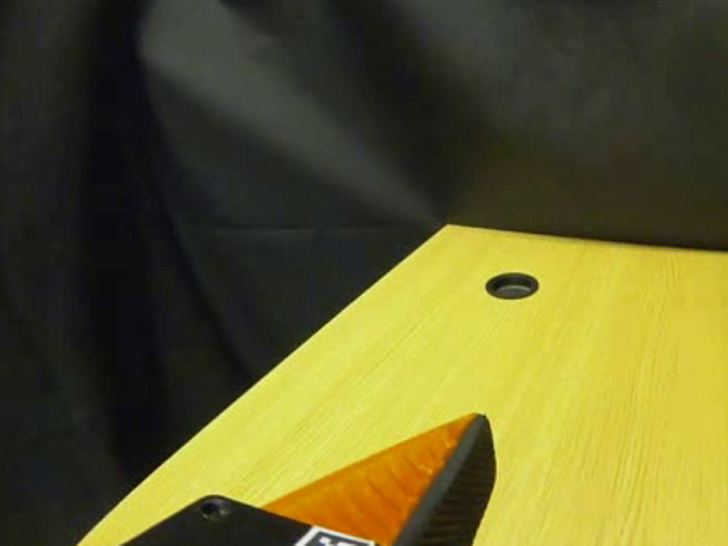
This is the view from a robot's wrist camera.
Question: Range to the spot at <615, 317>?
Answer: Estimated at 434 mm.

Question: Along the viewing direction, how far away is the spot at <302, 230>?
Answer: Maybe 699 mm.

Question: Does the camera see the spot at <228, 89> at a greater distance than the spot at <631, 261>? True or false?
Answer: true

